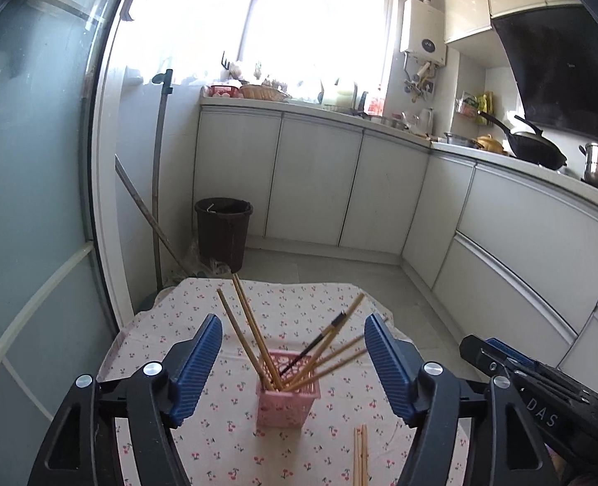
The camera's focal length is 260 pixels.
Prompt: Find the distance between the surface at x=335, y=66 and the camera.
a: 78.0 cm
b: 150.3 cm
Response: b: 150.3 cm

Prompt: Find the distance between the surface at x=357, y=132 and the camera.
a: 251.7 cm
b: 115.3 cm
Response: b: 115.3 cm

Prompt: Find the distance between the surface at x=355, y=244 and the camera.
a: 140.8 cm
b: 242.0 cm
Response: a: 140.8 cm

Prompt: Find the distance between the surface at x=425, y=368 and the camera.
a: 11.0 cm
b: 7.6 cm
Response: b: 7.6 cm

Prompt: Find the distance between the surface at x=507, y=189 and the camera.
a: 67.9 cm
b: 140.2 cm
Response: a: 67.9 cm

Prompt: Find the distance between the surface at x=186, y=70 and the camera.
a: 44.8 cm
b: 225.7 cm
c: 131.6 cm
d: 76.8 cm
Response: d: 76.8 cm

Prompt: How far back from the lens is the surface at x=478, y=258?
a: 40.8 cm
b: 82.2 cm
Response: b: 82.2 cm

Prompt: Estimate how far the surface at x=425, y=368 lies from the surface at x=355, y=244 in the physical scene.
a: 75.6 cm
b: 136.0 cm
Response: b: 136.0 cm

